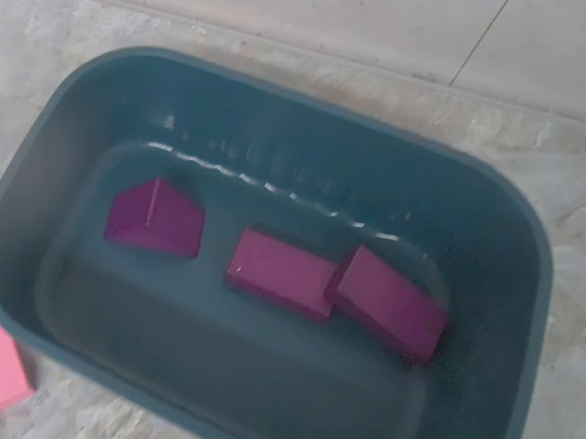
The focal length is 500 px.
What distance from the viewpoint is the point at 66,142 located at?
0.862 feet

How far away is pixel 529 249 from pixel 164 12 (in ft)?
0.892

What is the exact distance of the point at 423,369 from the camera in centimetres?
29.5

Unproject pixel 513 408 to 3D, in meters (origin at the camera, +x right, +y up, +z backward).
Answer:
(0.082, -0.071, -0.226)

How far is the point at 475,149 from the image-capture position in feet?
1.196

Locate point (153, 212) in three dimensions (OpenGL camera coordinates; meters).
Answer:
(-0.078, 0.004, -0.273)

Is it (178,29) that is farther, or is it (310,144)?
(178,29)

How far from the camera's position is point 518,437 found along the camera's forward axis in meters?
0.220

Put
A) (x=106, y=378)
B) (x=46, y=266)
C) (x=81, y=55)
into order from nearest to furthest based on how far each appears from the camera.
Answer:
(x=106, y=378) < (x=46, y=266) < (x=81, y=55)

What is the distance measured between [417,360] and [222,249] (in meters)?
0.118

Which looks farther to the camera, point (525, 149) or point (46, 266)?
point (525, 149)

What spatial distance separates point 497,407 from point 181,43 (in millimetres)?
277

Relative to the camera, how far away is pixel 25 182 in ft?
0.769

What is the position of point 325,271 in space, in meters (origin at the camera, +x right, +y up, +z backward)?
(0.015, -0.028, -0.295)

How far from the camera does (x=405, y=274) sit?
316 mm

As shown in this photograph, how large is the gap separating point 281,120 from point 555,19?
18.0 cm

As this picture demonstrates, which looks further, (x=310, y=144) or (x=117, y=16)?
(x=117, y=16)

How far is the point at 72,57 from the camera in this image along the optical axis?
1.115ft

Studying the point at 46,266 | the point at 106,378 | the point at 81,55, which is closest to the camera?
the point at 106,378

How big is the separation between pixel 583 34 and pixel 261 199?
206 mm

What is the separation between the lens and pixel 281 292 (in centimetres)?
28.3

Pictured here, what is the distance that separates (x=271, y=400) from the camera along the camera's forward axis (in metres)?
0.270
